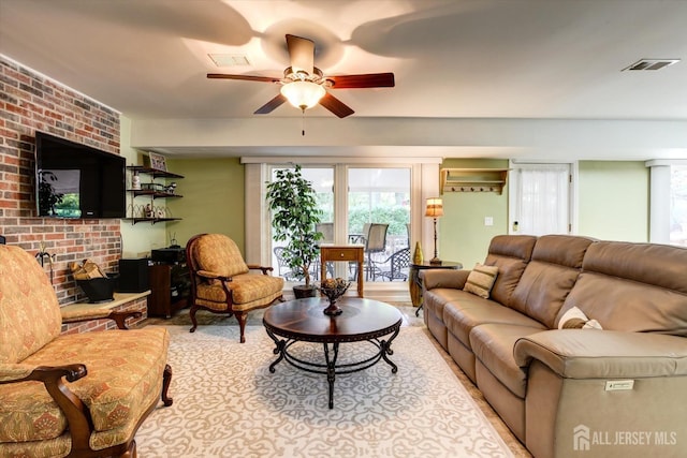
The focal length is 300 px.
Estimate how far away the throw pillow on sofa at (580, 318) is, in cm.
180.6
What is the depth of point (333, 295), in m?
2.361
